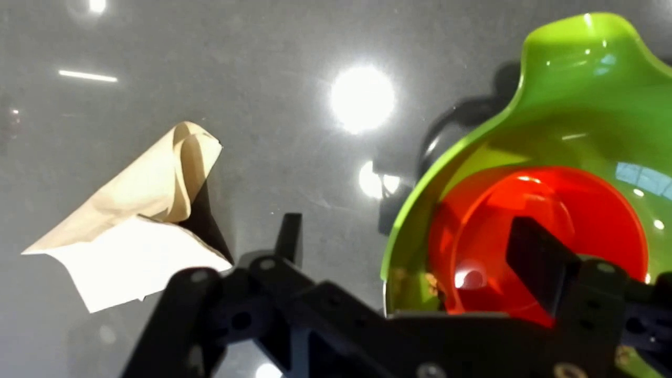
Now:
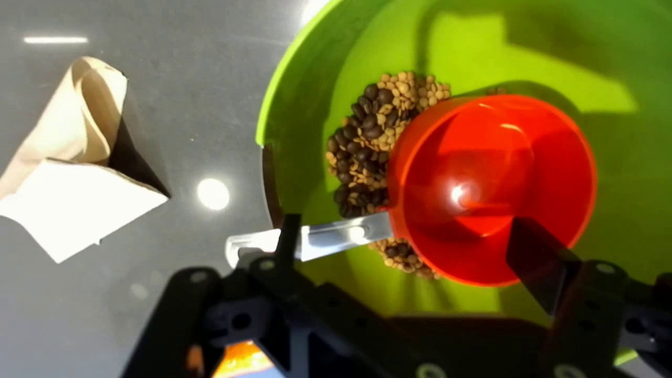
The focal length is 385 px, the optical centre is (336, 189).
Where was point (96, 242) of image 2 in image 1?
[140, 298]
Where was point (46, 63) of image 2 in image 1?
[146, 121]
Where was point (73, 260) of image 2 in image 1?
[109, 313]
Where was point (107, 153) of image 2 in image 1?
[187, 215]
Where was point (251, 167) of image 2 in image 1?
[326, 249]
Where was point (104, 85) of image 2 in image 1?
[198, 149]
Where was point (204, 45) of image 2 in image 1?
[307, 129]
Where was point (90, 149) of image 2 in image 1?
[174, 210]
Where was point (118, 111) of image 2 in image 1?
[204, 175]
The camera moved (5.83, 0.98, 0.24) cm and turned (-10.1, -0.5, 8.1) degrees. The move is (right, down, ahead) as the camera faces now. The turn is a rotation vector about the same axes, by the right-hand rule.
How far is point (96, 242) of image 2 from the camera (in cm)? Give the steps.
Same point in image 1: (140, 298)
Lens distortion: small
With the camera's turn undone = (140, 298) rotated by (10.1, 0.5, -8.1) degrees = (164, 252)
Shift in x = 164 − 96 = 68 px
Pixels from centre = 164 − 336 = -172 px
Depth = (focal length × move right − pixels from centre × move ahead) ÷ shift = (385 × 5.83 − (-172) × 0.24) ÷ 68 = (2244.55 − (-41.28)) ÷ 68 = 2285.83 ÷ 68 = 33.6 cm
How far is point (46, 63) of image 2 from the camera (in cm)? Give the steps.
Same point in image 1: (146, 121)
Lens distortion: small
With the camera's turn undone = (146, 121) rotated by (10.1, 0.5, -8.1) degrees = (129, 78)
Shift in x = 129 − 46 = 83 px
Pixels from centre = 129 − 336 = -207 px
Depth = (focal length × move right − pixels from centre × move ahead) ÷ shift = (385 × 5.83 − (-207) × 0.24) ÷ 83 = (2244.55 − (-49.68)) ÷ 83 = 2294.23 ÷ 83 = 27.6 cm
